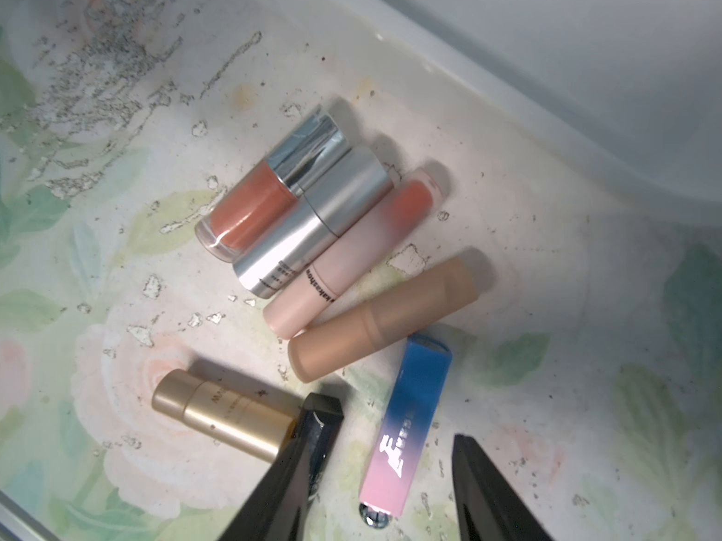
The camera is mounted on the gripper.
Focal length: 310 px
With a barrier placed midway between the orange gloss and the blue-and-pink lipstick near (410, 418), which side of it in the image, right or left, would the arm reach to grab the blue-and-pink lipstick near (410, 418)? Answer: right
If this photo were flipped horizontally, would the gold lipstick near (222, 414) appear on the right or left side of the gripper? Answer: right
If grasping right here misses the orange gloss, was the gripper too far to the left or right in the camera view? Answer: right
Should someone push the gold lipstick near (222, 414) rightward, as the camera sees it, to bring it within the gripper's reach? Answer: yes
